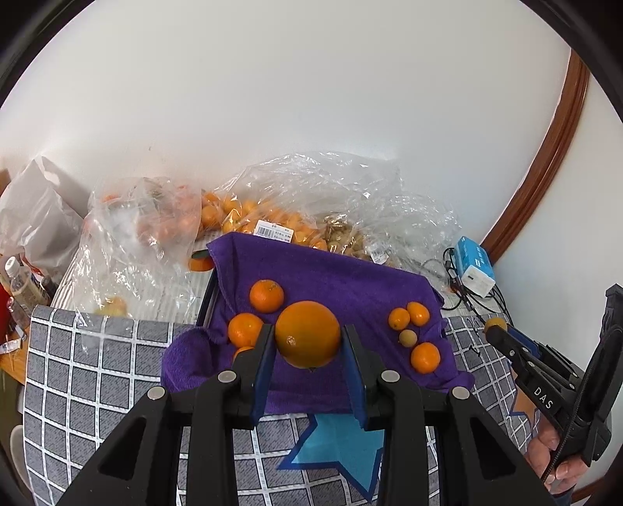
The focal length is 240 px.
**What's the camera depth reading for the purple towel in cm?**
35.7 cm.

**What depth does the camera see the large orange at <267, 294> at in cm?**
26.9 cm.

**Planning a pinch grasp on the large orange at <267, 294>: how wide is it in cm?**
4.1 cm.

